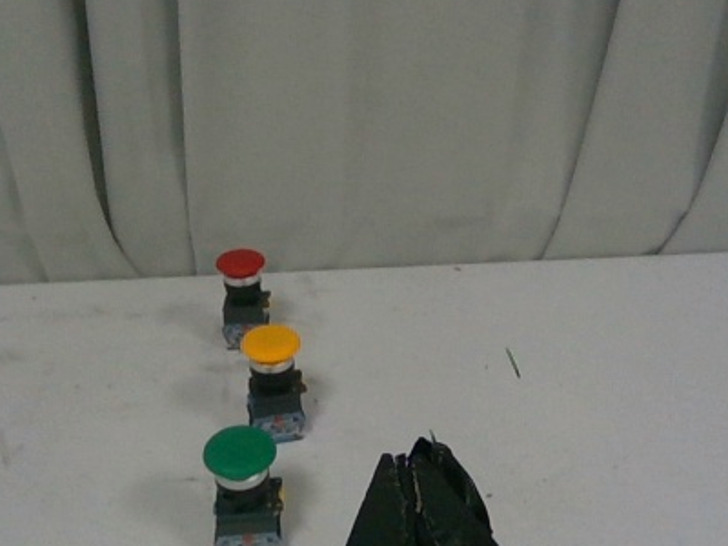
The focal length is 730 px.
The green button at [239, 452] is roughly 3.6 centimeters across.
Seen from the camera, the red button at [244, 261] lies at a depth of 55.9 centimeters.
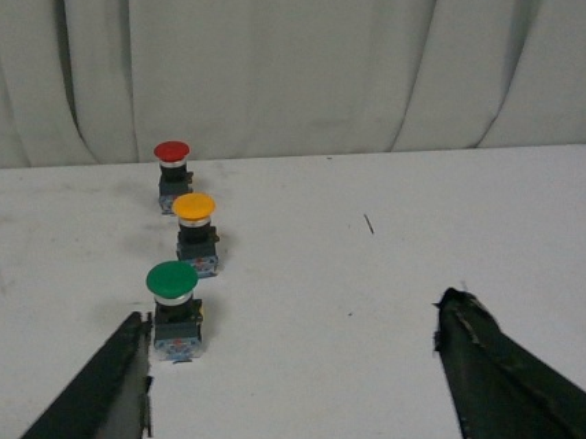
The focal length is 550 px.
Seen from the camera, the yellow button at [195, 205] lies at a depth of 48.7 centimeters.
